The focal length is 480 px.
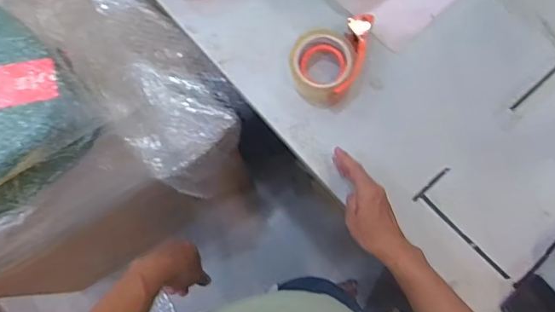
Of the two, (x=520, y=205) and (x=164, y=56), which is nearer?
(x=520, y=205)

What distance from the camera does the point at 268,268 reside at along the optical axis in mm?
1444

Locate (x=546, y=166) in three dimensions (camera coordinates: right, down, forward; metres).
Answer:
(0.423, 0.017, 0.730)

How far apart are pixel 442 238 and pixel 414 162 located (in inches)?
4.80

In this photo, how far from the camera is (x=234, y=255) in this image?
1424 mm

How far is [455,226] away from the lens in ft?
2.34

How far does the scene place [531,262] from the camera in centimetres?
69.1

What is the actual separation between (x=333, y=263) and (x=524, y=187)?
2.762ft

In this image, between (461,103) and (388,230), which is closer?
(388,230)

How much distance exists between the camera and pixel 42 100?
0.73 meters

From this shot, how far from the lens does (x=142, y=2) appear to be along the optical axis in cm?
84.3

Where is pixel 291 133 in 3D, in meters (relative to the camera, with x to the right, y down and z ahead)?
(0.024, -0.035, 0.751)

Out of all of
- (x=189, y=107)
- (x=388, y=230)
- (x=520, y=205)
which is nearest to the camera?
(x=388, y=230)

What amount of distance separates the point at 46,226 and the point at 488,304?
0.87 meters

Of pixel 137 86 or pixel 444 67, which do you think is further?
pixel 137 86

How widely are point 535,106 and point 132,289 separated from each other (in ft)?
2.13

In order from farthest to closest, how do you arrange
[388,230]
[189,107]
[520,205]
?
[189,107], [520,205], [388,230]

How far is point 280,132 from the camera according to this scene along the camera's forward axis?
29.52 inches

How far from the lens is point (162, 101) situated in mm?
892

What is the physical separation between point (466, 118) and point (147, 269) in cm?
51.6

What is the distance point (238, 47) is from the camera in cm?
79.0

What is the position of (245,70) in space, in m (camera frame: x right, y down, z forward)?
(-0.049, -0.137, 0.781)

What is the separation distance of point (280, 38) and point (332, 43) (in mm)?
99
